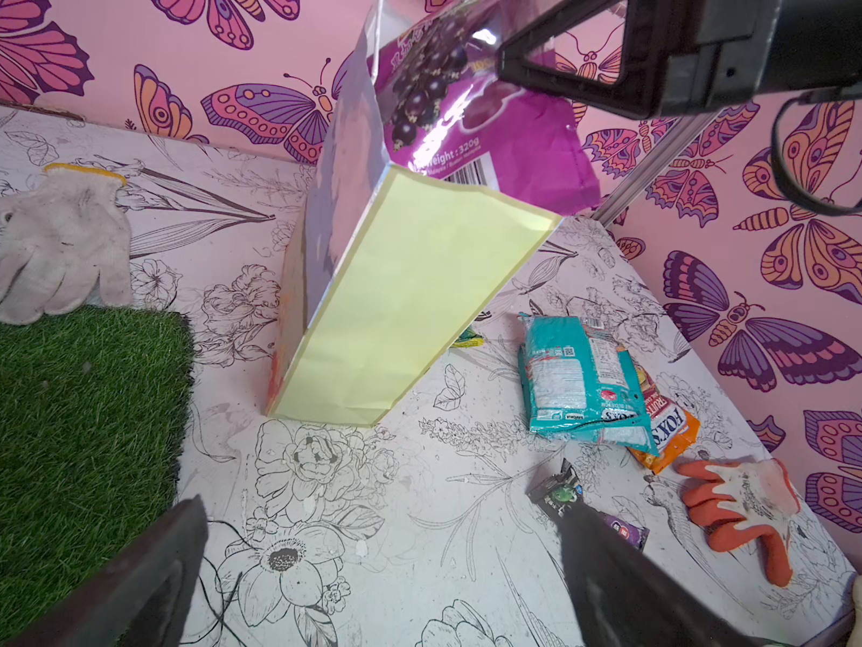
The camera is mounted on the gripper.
Pushing the green packet to the purple grape pouch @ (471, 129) moves it, in depth from the camera, closer
To be in the horizontal centre of the wrist-camera image, the green packet would need to be nudged to the left.
To line up with the purple grape pouch, the gripper should sidestep right.
The vertical direction in the picture that takes the purple grape pouch to the green packet is down.
